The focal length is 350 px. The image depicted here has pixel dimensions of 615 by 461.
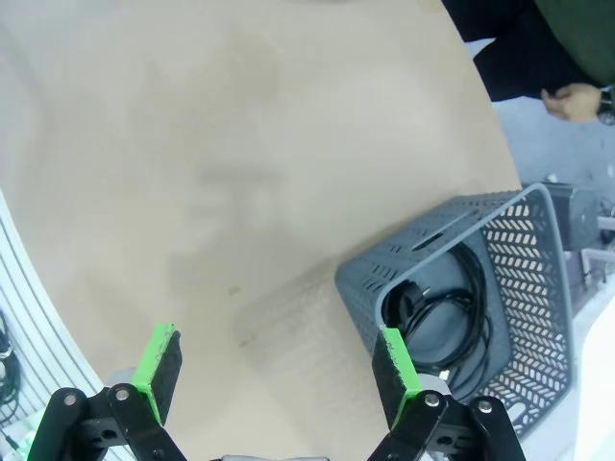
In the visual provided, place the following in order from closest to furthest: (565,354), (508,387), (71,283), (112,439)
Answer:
(112,439) → (71,283) → (565,354) → (508,387)

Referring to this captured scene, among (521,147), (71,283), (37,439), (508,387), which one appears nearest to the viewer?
(37,439)

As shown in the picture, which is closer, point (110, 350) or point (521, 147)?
point (110, 350)

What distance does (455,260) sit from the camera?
407mm

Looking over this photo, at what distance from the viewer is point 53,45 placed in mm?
270

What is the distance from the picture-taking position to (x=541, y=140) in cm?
153.2

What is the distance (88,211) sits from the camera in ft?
1.002

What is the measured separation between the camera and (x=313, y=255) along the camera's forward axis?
14.43 inches

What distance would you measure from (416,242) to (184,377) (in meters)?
0.281

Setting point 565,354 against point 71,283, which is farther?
point 565,354

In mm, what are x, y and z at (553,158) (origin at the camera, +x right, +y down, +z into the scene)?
(1363, -439, 1563)

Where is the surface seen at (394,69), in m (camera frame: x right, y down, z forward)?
(0.102, -0.198, 0.368)

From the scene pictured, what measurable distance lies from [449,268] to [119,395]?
15.61 inches

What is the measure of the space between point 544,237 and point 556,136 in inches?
70.99

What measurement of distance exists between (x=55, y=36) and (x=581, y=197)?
167.1 cm

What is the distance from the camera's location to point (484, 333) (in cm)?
41.9

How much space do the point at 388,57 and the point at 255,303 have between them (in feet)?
1.043

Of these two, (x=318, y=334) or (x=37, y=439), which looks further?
(x=318, y=334)

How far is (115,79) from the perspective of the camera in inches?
11.69

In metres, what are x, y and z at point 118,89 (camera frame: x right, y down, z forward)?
(-0.194, -0.152, 0.299)

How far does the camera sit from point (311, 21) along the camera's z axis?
1.114 feet

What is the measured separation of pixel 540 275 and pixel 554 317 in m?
0.061

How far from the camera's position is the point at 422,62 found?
0.376 meters
